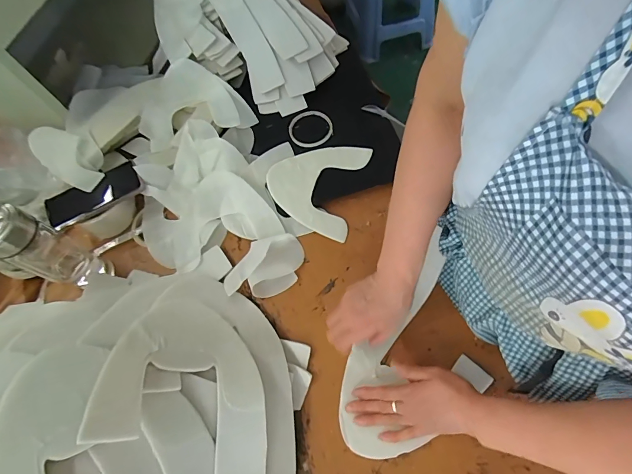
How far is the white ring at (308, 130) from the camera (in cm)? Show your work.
Endpoints: (287, 130), (334, 130)
Actual size ≈ 9.1 cm
Size in pixels = 334 - 287 = 47 px
Focal length ≈ 370 px
Distance from the camera = focal length · actual size / size in pixels = 370 · 9.1 / 47 = 71.6 cm
